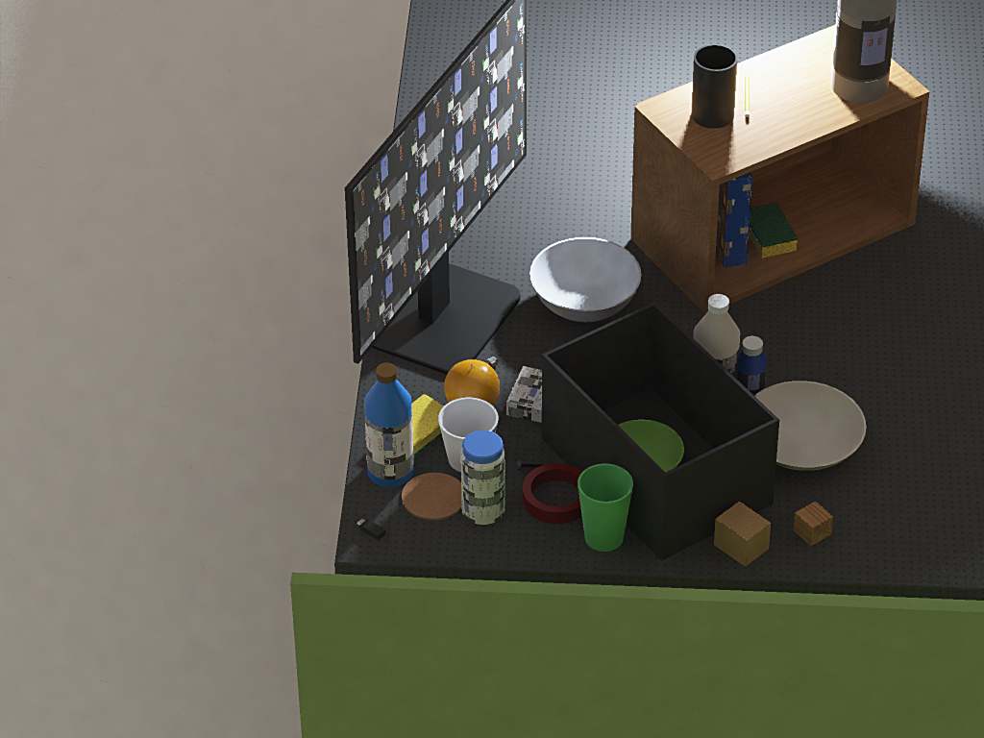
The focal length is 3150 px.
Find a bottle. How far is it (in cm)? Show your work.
Pixel: (751, 365)
Edges: (750, 391), (754, 336)
Size in pixels = sqrt((754 - 750)**2 + (391 - 336)**2) = 55 px
Actual size ~ 8.5 cm
Distance from the camera = focal length * actual size / size in pixels = 3150 * 8.5 / 55 = 486.8 cm
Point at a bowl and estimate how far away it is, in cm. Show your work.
Pixel: (585, 278)
Edges: (530, 279), (640, 279)
Size in pixels = 640 - 530 = 110 px
Actual size ~ 16.9 cm
Distance from the camera = focal length * actual size / size in pixels = 3150 * 16.9 / 110 = 484.0 cm
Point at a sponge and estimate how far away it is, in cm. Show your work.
Pixel: (771, 231)
Edges: (749, 234), (790, 225)
Size in pixels = sqrt((790 - 749)**2 + (234 - 225)**2) = 42 px
Actual size ~ 6.6 cm
Distance from the camera = focal length * actual size / size in pixels = 3150 * 6.6 / 42 = 495.0 cm
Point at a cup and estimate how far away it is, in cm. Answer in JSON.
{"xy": [463, 424], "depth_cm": 462.4}
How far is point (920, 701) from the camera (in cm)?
409.5
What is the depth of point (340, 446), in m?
5.621
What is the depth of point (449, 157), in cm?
464.6
